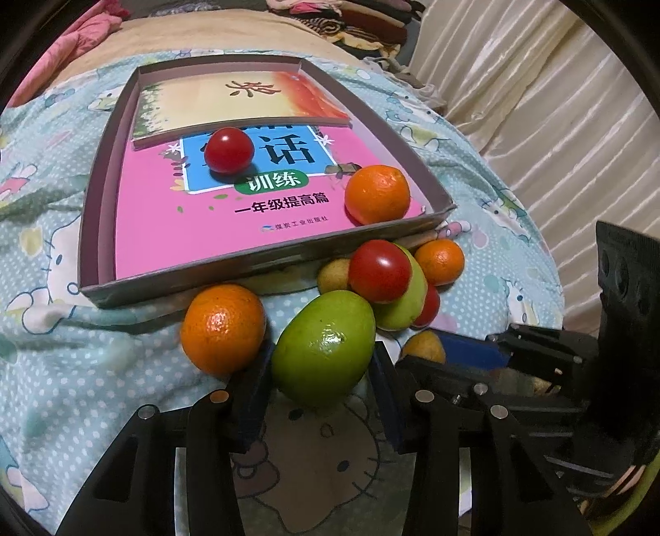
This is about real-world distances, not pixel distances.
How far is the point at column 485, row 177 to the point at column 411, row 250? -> 23.2 cm
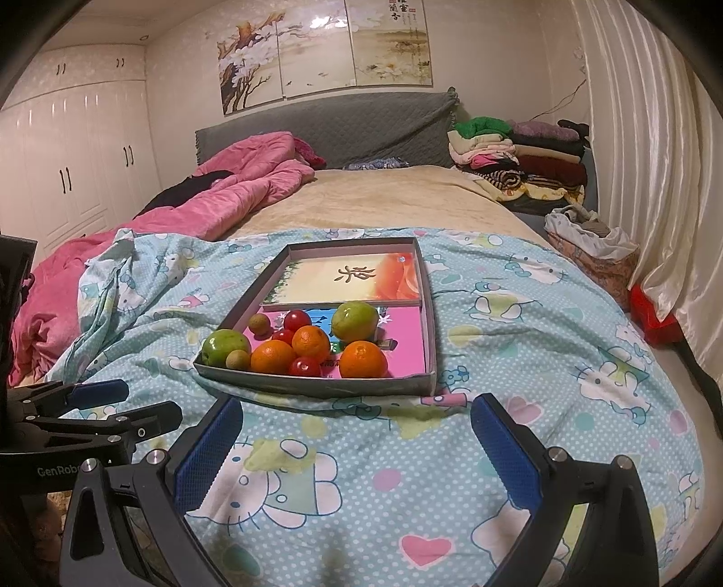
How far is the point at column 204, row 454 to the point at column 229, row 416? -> 2.4 cm
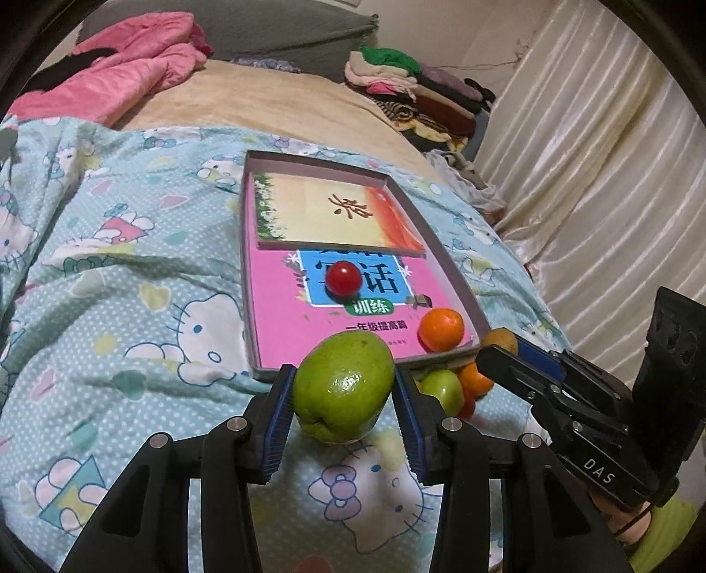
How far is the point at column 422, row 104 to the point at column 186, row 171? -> 162.4 cm
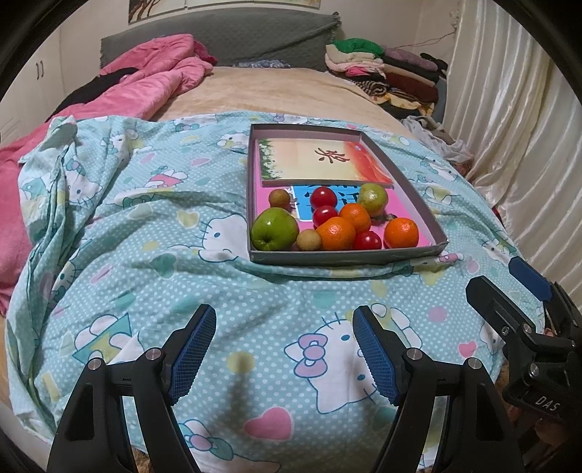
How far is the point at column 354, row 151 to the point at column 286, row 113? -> 25.3 cm
